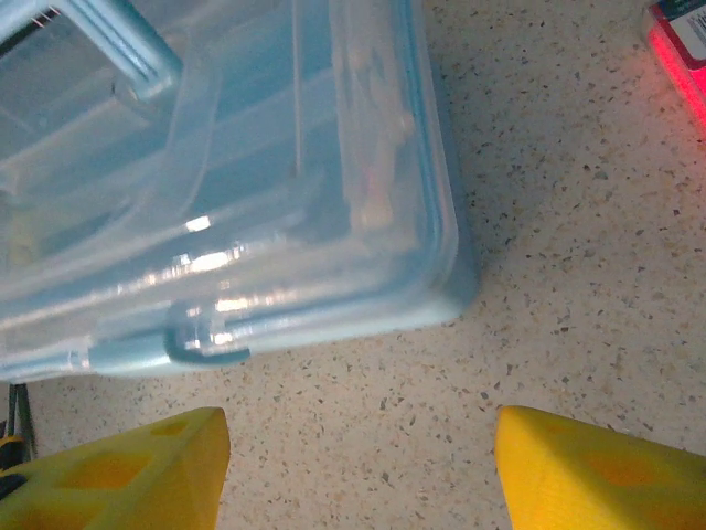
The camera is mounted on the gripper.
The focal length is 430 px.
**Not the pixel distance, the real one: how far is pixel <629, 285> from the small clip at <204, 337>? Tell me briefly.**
approx 6.6 inches

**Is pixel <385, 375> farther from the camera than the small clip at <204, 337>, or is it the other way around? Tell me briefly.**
It would be pixel <385, 375>.

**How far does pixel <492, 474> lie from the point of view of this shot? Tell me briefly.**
Its depth is about 6.9 inches.

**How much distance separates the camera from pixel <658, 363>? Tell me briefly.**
It's about 6.3 inches away.

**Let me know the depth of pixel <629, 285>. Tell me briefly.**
It's roughly 6.7 inches from the lens.

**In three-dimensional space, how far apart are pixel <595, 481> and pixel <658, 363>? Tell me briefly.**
I'd say 5.0 inches.

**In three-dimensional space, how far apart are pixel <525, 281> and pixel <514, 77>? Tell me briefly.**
4.2 inches

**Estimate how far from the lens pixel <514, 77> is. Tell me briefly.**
8.5 inches from the camera.

